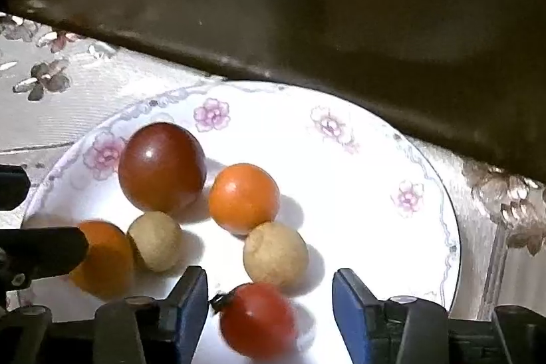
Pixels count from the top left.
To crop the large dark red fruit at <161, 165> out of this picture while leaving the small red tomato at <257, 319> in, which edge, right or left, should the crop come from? left
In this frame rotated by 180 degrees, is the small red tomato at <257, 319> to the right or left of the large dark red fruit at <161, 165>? left
